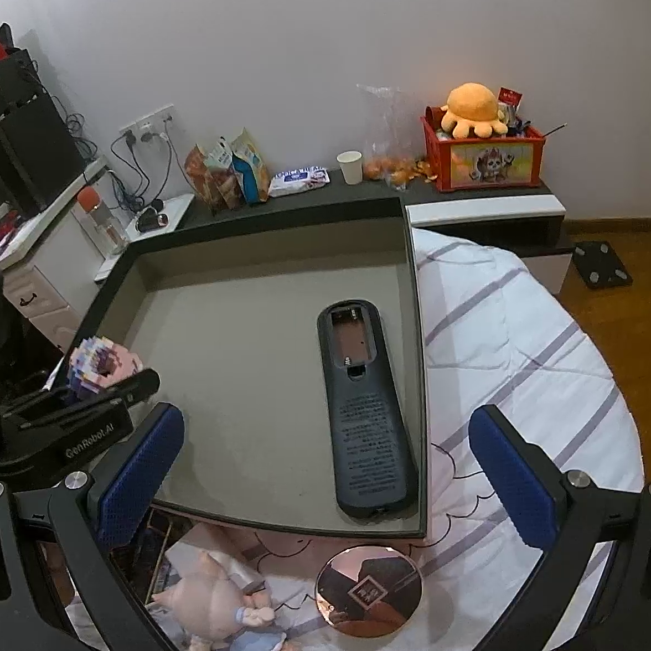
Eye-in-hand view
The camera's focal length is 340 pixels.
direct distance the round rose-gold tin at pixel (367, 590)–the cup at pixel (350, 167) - 1.020 meters
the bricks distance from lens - 0.202 meters
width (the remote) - 0.043 meters
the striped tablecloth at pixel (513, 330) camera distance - 0.219 meters
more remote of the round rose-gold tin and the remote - the remote
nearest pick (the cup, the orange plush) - the orange plush
